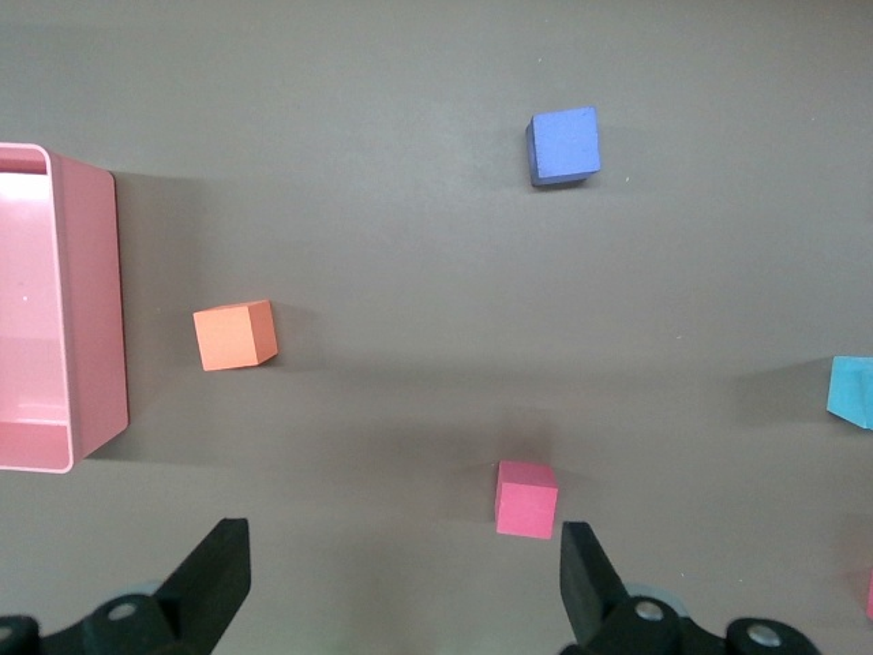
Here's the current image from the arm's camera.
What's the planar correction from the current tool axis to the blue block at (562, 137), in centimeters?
Go 12.4 cm right and 21.6 cm up.
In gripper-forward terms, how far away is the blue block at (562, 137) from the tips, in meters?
I'd say 0.349 m.
